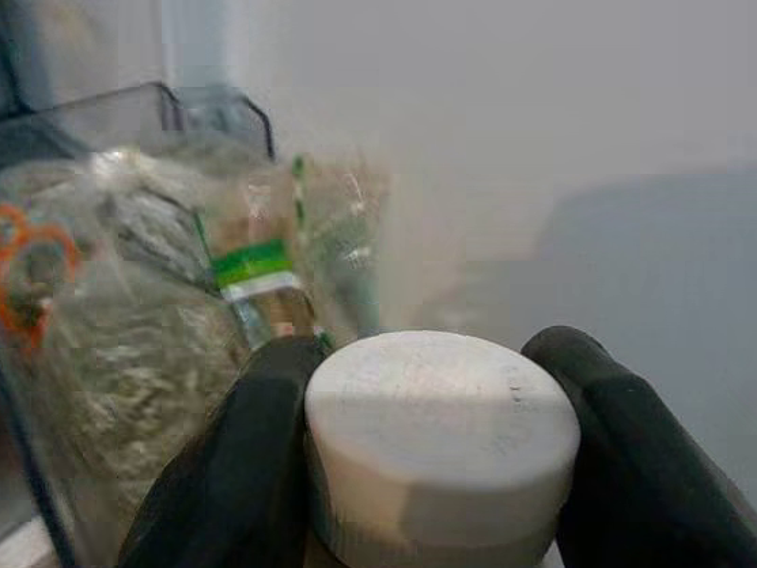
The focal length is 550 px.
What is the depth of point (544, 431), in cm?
7.1
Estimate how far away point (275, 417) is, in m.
0.07
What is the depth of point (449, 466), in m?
0.07
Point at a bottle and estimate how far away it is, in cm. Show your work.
Pixel: (443, 442)
Edge pixels: (311, 488), (564, 500)
Span in pixels = √((564 − 311)² + (500 − 488)²) = 253 px
Real span ≈ 3.2 cm
Depth = focal length × real span / span in pixels = 550 × 3.2 / 253 = 7.0 cm
